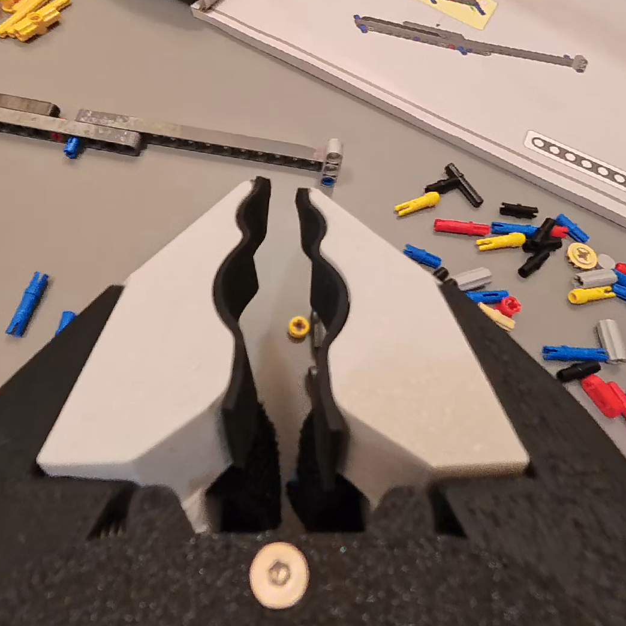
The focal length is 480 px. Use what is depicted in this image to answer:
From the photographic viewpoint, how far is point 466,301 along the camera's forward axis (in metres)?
0.094

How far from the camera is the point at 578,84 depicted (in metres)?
0.260

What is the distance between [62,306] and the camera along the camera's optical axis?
0.174m

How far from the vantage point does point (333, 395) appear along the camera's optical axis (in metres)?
0.076

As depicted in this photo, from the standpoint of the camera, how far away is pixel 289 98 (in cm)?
23.0

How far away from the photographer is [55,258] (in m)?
0.180

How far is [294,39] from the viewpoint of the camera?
0.789 ft

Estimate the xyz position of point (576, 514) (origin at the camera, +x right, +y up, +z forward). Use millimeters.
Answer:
(31, -23, 65)

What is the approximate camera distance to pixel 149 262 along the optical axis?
9.9 cm

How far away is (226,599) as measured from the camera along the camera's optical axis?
5.2 cm
